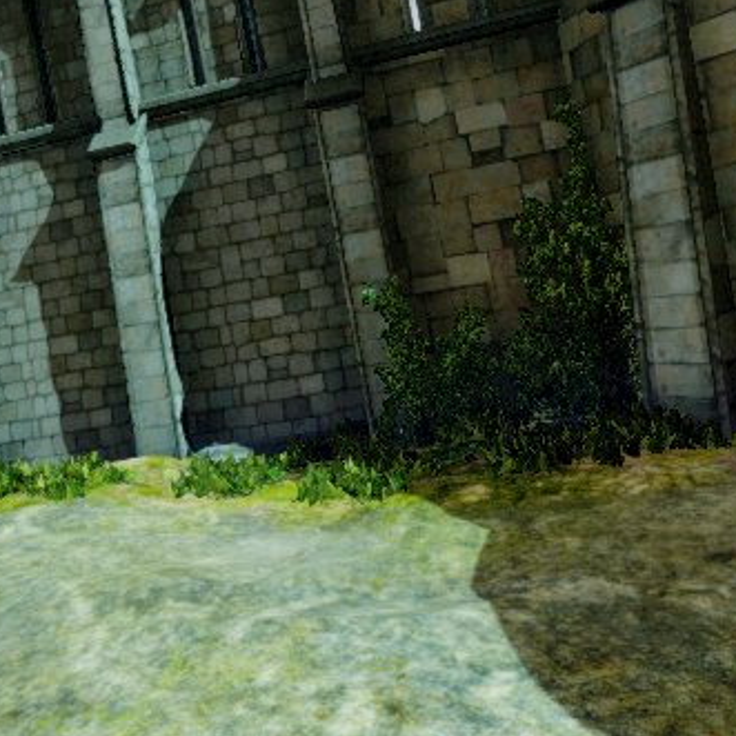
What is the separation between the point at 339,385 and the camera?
1089 centimetres

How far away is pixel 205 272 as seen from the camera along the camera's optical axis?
11042 millimetres

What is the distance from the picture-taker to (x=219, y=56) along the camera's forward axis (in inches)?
423

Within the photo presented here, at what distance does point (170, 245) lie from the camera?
1110cm

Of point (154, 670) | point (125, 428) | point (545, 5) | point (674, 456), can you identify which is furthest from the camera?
point (125, 428)

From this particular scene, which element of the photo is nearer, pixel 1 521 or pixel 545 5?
pixel 1 521

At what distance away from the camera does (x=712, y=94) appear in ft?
27.6

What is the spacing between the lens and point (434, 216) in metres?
10.6

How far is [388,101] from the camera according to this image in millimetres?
10516

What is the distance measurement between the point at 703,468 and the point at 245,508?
4840 mm

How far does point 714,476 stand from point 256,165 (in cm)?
743

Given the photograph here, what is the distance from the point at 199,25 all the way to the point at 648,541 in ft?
31.6

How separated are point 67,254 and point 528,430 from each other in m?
7.74

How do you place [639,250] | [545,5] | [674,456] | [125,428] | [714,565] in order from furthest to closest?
[125,428] → [545,5] → [639,250] → [674,456] → [714,565]

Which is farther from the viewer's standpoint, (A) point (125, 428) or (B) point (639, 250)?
(A) point (125, 428)

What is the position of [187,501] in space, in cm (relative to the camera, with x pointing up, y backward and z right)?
(-161, -914, -231)

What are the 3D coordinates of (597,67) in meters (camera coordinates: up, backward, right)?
(4.18, -9.60, 3.13)

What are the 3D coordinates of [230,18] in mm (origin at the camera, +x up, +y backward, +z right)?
(5658, -10622, -2237)

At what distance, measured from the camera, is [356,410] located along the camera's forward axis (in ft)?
35.7

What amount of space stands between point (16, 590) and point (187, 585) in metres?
1.51

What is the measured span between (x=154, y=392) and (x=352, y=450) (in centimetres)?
326

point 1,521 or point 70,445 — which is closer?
point 1,521

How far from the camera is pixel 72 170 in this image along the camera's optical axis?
36.8ft
